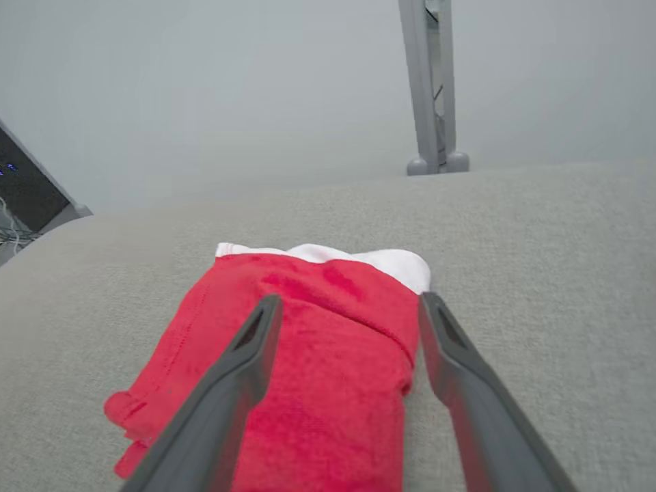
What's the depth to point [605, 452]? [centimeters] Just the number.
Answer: 14
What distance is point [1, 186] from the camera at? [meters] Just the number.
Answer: 1.22
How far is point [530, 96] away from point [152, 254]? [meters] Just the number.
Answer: 0.57
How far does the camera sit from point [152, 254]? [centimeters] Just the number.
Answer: 38
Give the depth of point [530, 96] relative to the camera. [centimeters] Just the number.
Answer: 50
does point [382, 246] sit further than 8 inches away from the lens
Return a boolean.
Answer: True
